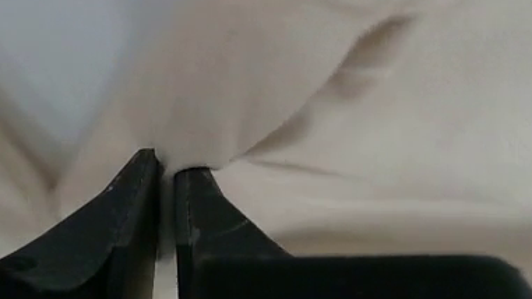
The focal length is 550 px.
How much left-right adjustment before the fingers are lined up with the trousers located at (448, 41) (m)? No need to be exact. right by 0.08
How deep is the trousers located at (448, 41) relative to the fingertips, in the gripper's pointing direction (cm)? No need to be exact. 4
